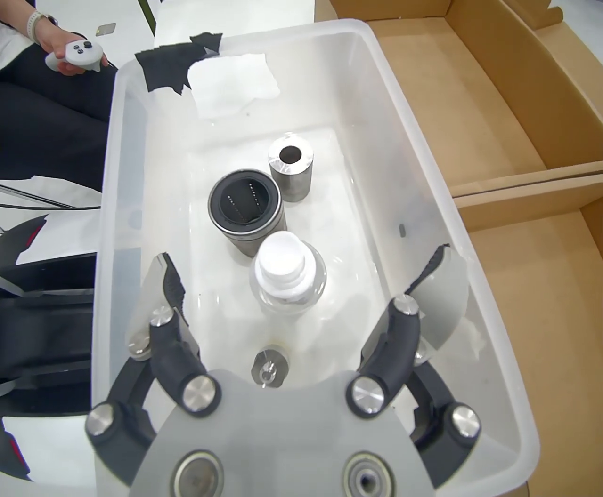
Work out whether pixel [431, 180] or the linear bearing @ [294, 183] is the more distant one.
The linear bearing @ [294, 183]
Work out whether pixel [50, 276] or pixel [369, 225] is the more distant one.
Pixel [50, 276]
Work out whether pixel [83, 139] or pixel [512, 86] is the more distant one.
Pixel [83, 139]
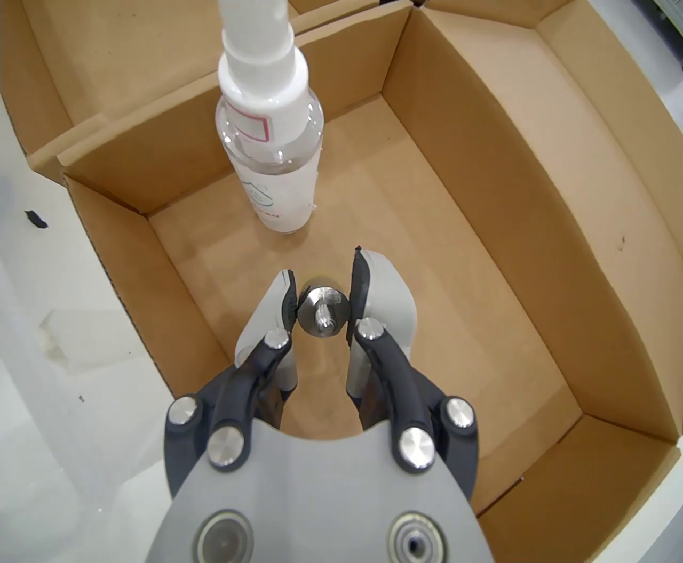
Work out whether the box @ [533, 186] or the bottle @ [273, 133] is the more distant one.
The box
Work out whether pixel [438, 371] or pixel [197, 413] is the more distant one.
Pixel [438, 371]
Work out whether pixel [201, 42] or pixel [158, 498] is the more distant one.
Pixel [201, 42]
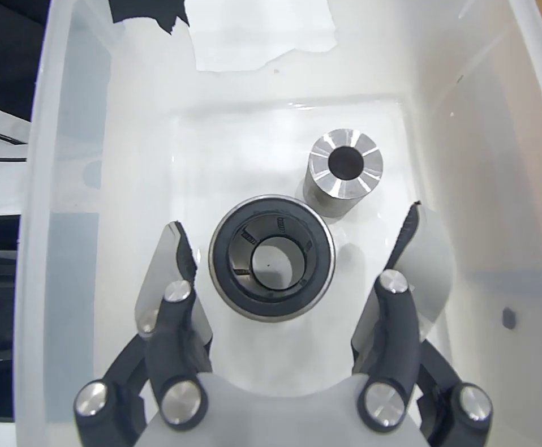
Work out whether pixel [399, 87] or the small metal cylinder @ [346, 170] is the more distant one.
Pixel [399, 87]
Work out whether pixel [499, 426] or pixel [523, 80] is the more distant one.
Pixel [499, 426]
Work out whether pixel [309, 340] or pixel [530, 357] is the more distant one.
Pixel [309, 340]
